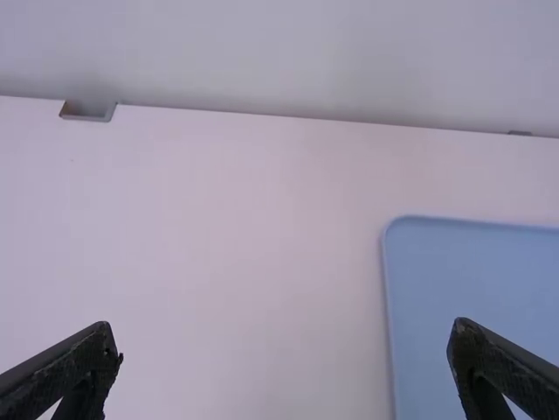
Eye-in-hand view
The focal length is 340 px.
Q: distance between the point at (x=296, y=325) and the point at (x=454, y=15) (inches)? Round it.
13 inches
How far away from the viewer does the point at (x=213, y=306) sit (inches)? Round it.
13 inches
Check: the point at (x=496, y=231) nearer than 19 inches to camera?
yes
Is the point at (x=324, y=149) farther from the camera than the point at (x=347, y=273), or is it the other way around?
the point at (x=324, y=149)
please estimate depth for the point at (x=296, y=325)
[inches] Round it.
12 inches
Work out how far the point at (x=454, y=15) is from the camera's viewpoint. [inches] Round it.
13 inches
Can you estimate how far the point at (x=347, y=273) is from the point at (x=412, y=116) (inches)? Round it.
10 inches
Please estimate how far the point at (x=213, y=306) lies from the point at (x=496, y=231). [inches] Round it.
12 inches
